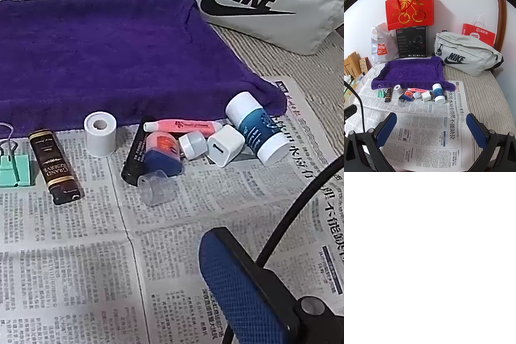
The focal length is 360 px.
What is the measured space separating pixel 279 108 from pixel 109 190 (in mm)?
233

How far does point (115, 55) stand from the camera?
16.32 inches

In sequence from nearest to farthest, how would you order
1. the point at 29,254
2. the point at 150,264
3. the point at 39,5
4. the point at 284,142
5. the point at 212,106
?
the point at 29,254
the point at 150,264
the point at 284,142
the point at 212,106
the point at 39,5

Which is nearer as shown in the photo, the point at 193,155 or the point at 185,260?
the point at 185,260

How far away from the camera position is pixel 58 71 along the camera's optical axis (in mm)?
374

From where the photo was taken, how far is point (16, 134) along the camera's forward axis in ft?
1.003

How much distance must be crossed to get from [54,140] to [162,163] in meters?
0.100

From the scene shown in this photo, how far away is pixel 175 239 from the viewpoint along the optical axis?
28.0cm

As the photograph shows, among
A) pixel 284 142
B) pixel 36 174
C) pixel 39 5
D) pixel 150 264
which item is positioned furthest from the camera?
pixel 39 5

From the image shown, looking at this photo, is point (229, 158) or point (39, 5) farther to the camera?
point (39, 5)

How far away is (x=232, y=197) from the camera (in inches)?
12.86

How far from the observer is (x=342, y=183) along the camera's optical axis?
36.0 centimetres

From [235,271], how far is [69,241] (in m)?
0.187

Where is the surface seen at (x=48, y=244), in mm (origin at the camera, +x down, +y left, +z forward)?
(56, 89, 251)

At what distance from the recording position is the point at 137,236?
0.902 ft

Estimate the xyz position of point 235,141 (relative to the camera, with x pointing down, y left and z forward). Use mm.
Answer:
(-27, -62, 341)

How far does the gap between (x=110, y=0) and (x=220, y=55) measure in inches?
6.70

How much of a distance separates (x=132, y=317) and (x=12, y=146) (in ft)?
0.618

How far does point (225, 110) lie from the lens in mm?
379

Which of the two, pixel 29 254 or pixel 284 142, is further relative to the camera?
pixel 284 142

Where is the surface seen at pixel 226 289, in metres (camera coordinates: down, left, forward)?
(0.035, -0.018, 0.103)

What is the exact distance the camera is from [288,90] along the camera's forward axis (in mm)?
447

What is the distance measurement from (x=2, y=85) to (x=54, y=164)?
0.127 meters
